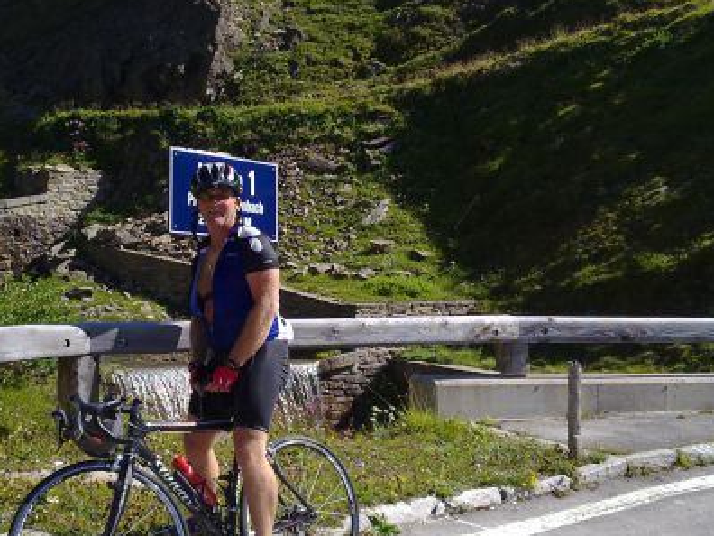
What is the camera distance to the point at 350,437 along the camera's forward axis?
9.15 metres

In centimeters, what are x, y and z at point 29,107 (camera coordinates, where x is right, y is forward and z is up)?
(-1394, 4224, 684)

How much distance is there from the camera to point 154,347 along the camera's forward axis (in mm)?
6346

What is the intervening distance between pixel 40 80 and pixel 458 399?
39.5m

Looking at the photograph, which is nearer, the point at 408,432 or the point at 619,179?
the point at 408,432

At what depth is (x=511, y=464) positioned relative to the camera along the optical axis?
7791 millimetres

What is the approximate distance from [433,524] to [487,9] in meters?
36.1

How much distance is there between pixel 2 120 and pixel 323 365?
28145 mm

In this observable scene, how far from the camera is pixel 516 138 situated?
1120 inches

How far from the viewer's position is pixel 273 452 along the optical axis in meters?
5.07

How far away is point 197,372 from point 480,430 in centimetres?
460

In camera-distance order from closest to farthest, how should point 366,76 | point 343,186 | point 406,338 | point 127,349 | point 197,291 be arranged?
1. point 197,291
2. point 127,349
3. point 406,338
4. point 343,186
5. point 366,76

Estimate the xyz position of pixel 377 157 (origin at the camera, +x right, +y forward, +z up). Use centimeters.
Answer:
(61, 3036, 329)

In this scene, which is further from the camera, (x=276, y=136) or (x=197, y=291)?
(x=276, y=136)

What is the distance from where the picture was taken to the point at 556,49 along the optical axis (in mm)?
31105

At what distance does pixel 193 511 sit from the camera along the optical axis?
4.66 metres

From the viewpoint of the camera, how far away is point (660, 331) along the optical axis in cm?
1068

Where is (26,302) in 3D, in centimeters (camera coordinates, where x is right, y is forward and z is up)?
(-444, 1330, -46)

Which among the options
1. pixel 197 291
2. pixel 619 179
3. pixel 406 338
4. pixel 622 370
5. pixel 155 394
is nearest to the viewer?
pixel 197 291

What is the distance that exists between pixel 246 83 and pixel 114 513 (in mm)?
37136

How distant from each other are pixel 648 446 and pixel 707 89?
1869cm

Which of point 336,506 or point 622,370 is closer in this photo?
point 336,506

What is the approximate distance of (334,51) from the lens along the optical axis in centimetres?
4114
